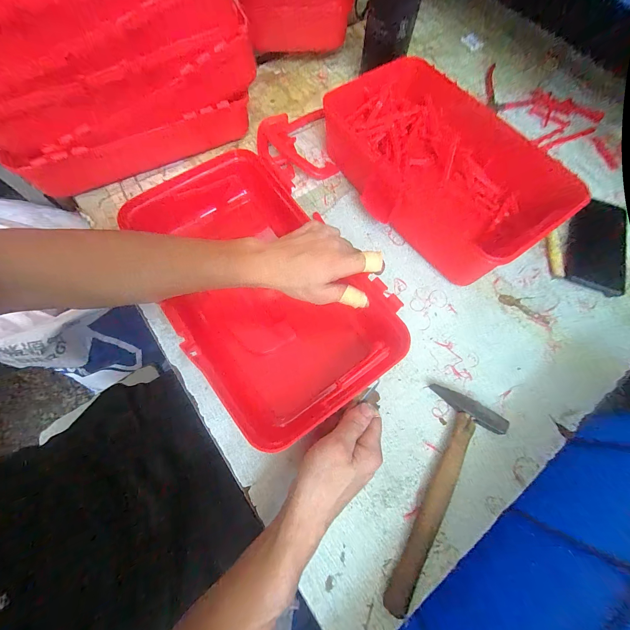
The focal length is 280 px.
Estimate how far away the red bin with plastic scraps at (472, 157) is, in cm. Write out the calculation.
Opposite edges: (339, 86), (531, 247)
Actual size across the line of sight ≈ 37.7 cm
Size in pixels = sqrt((531 - 339)^2 + (247 - 86)^2) = 251 px
Depth = focal length * actual size / size in pixels = 280 * 37.7 / 251 = 42.1 cm
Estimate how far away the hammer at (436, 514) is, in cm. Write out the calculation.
Opposite edges: (453, 390), (403, 618)
Actual size across the line of sight ≈ 25.5 cm
Size in pixels = sqrt((453 - 403)^2 + (618 - 390)^2) = 233 px
Depth = focal length * actual size / size in pixels = 280 * 25.5 / 233 = 30.6 cm
